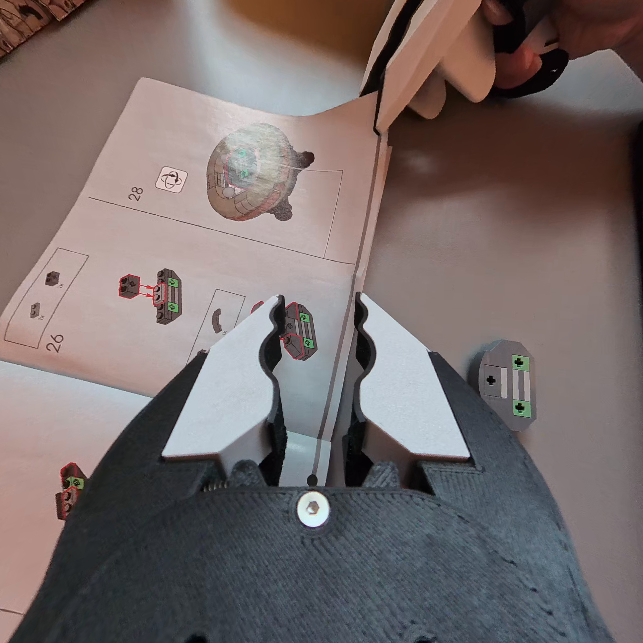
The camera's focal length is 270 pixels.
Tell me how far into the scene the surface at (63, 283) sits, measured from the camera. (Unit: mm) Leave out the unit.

147

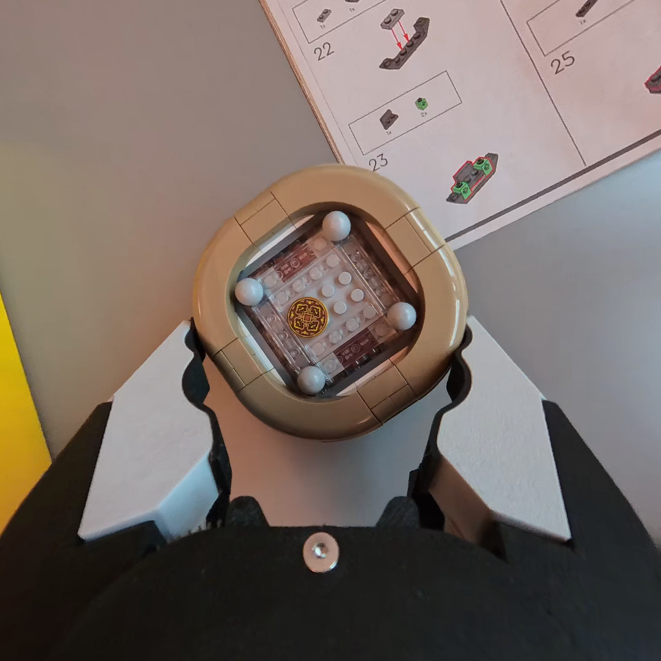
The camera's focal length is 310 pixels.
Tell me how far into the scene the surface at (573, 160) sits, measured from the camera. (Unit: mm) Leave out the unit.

150

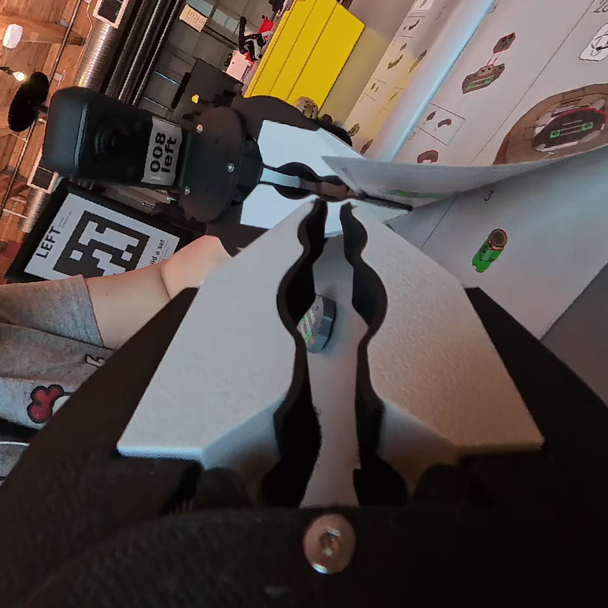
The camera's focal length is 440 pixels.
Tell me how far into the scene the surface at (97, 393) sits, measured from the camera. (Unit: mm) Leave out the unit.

79

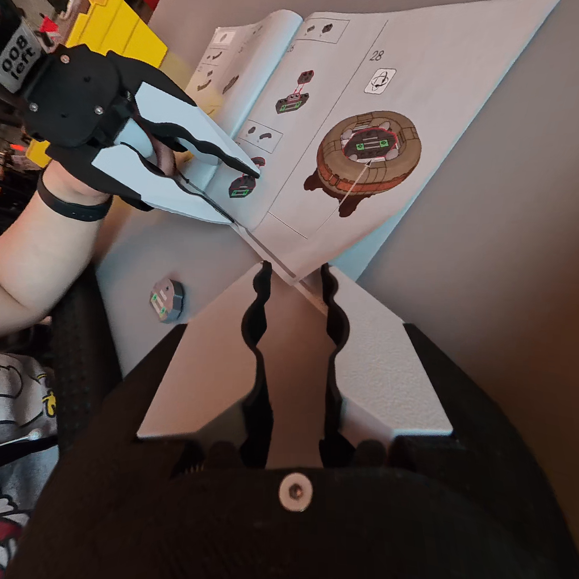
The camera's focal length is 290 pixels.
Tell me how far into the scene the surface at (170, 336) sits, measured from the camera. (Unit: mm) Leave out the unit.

91

